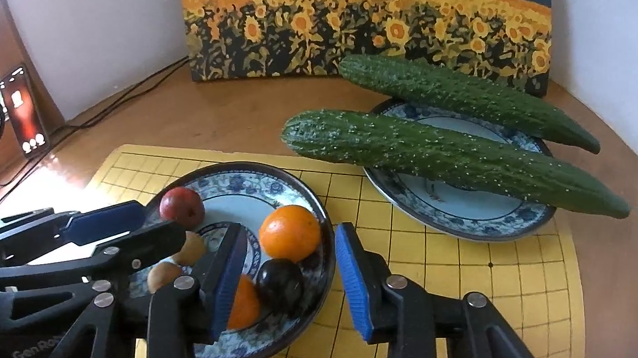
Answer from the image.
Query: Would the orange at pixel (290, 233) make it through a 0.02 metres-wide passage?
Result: No.
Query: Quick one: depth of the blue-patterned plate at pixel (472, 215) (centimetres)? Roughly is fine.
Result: 15 centimetres.
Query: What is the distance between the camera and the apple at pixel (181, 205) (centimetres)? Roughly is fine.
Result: 17 centimetres.
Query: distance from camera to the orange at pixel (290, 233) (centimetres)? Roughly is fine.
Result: 14 centimetres.
